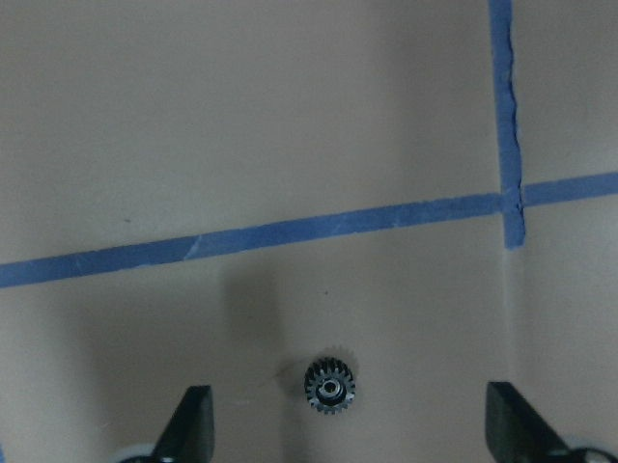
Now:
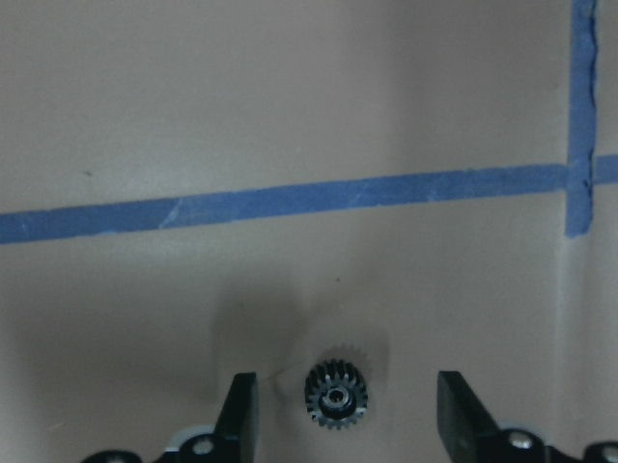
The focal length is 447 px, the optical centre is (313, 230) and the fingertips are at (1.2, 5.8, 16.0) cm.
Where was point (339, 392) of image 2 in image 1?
[332, 384]
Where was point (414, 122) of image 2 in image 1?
[378, 167]
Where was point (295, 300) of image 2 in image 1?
[294, 311]
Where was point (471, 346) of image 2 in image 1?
[437, 342]
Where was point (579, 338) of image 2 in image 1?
[526, 330]
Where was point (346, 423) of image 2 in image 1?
[339, 409]
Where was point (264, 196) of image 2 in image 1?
[264, 230]
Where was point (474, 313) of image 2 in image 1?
[437, 315]
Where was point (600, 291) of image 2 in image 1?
[538, 291]
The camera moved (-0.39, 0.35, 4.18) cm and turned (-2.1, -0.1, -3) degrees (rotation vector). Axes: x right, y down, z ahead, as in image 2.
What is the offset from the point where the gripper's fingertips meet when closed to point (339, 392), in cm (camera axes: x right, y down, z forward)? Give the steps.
Match in image 1: (332, 384)
Lens distortion: small
Without the rotation = (332, 384) rotated by (2.1, 0.1, 3) degrees = (325, 367)
Shift in y = 367 − 392 = -25 px
Pixels from centre = 367 − 230 = 137 px
Depth = (focal length × move down − pixels from centre × move ahead) / shift = (447 × 0.35 − 137 × 4.18) / (-25) = (156.45 − 572.66) / (-25) = -416.21 / (-25) = 16.6 cm
Right of the camera = (x − centre x) × depth / focal length = (339 − 313) × 16.6 / 447 = 1.0 cm
Down from the camera = (y − centre y) × depth / focal length = (392 − 230) × 16.6 / 447 = 6.0 cm
Offset = (right, down, depth) − fingertips = (1.0, 6.0, 16.6) − (1.2, 5.8, 16.0) = (-0.2, 0.2, 0.6) cm
Between the fingers? maybe
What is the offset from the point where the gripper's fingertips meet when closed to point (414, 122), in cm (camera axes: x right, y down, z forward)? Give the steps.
Match in image 1: (378, 167)
Lens distortion: small
Without the rotation = (378, 167) rotated by (2.1, 0.1, 3) degrees = (383, 154)
Shift in y = 154 − 122 = 32 px
Pixels from centre = 154 − 230 = -76 px
Depth = (focal length × move down − pixels from centre × move ahead) / shift = (447 × 0.35 − (-76) × 4.18) / 32 = (156.45 − (-317.68)) / 32 = 474.13 / 32 = 14.8 cm
Right of the camera = (x − centre x) × depth / focal length = (414 − 313) × 14.8 / 447 = 3.3 cm
Down from the camera = (y − centre y) × depth / focal length = (122 − 230) × 14.8 / 447 = -3.6 cm
Offset = (right, down, depth) − fingertips = (3.3, -3.6, 14.8) − (1.2, 5.8, 16.0) = (2.1, -9.4, -1.2) cm
Between the fingers? no
